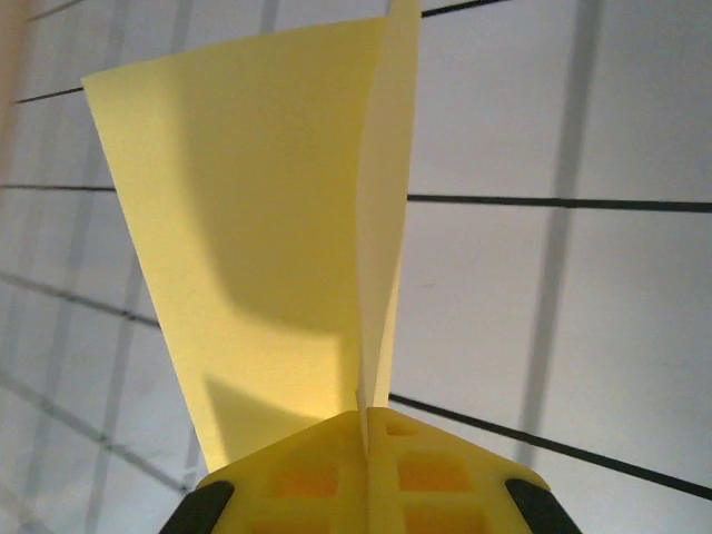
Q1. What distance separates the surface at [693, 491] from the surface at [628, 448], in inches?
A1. 0.9 in

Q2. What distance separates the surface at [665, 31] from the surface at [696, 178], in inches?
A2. 2.4 in

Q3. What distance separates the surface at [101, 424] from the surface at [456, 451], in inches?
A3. 14.3 in

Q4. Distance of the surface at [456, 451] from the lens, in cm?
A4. 7.0 cm

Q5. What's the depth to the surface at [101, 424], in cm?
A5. 34.6 cm

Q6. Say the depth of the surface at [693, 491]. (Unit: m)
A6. 0.152 m

